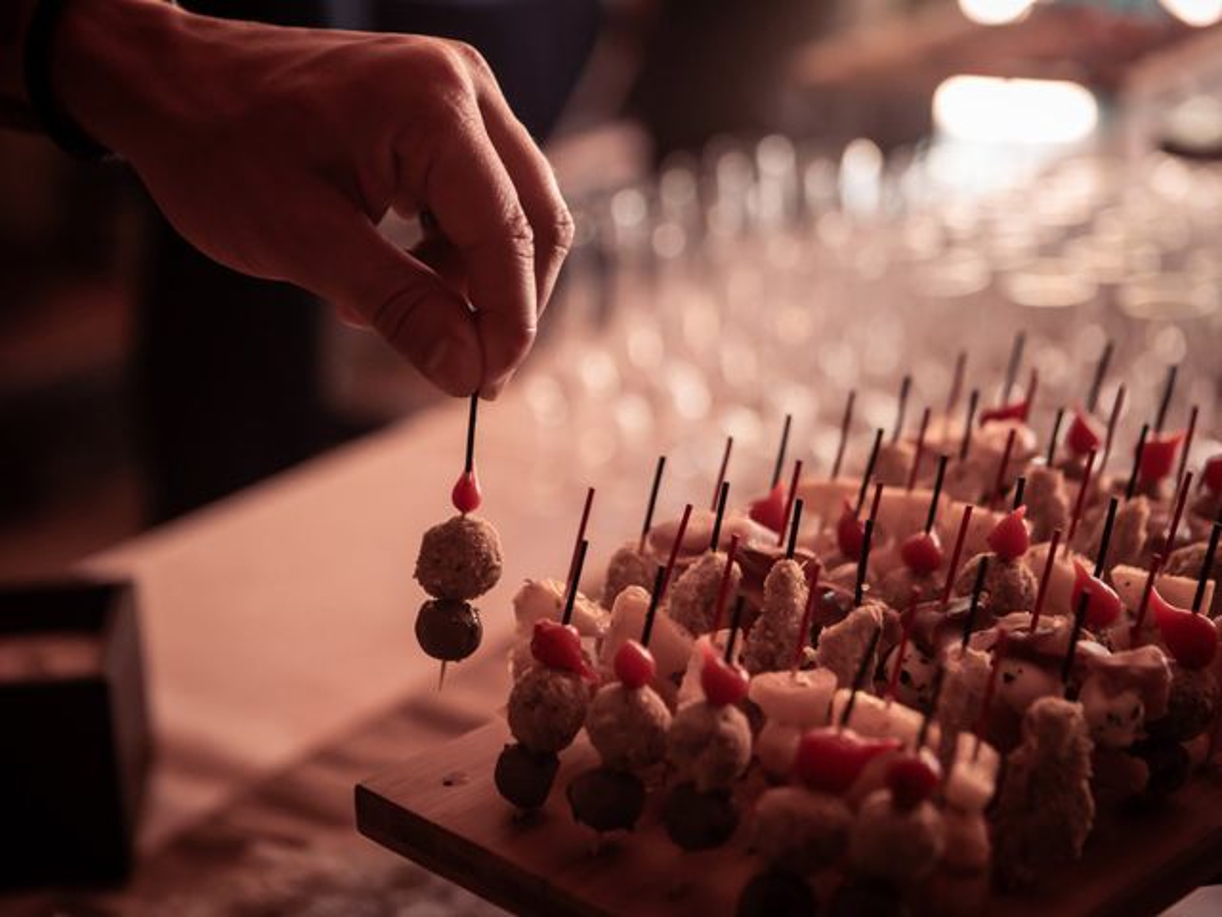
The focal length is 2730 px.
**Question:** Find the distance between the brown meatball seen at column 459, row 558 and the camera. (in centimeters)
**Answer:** 84.3 centimeters

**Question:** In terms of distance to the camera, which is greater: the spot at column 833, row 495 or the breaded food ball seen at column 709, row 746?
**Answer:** The spot at column 833, row 495

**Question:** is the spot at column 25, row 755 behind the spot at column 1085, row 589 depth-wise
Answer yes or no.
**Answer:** Yes

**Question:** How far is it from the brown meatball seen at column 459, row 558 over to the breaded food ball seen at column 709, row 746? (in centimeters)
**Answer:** 11.7 centimeters

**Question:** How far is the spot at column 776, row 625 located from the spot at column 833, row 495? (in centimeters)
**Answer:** 13.4 centimeters

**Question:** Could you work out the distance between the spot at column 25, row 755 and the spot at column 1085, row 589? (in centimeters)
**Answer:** 48.1 centimeters

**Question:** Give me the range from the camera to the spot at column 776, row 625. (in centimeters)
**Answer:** 83.8 centimeters

